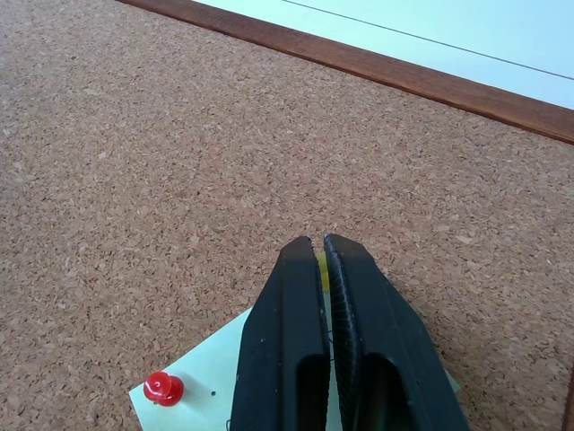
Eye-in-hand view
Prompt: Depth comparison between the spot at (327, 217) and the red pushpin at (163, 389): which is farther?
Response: The spot at (327, 217)

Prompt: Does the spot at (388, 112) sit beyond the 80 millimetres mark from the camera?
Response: Yes

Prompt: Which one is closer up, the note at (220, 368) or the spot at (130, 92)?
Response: The note at (220, 368)

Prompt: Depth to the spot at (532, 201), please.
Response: 123 millimetres

